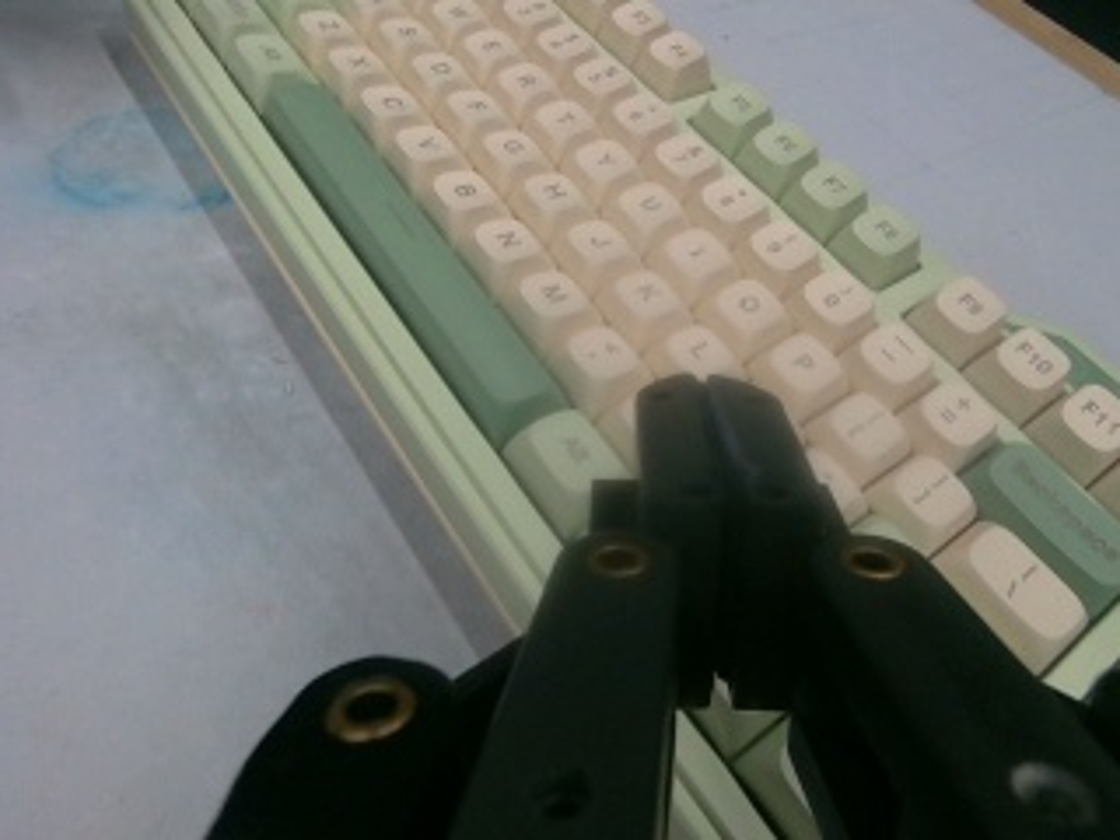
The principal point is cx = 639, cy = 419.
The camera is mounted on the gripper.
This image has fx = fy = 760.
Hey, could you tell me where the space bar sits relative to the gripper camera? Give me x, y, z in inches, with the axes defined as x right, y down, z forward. (-1.1, -0.3, 5.9)
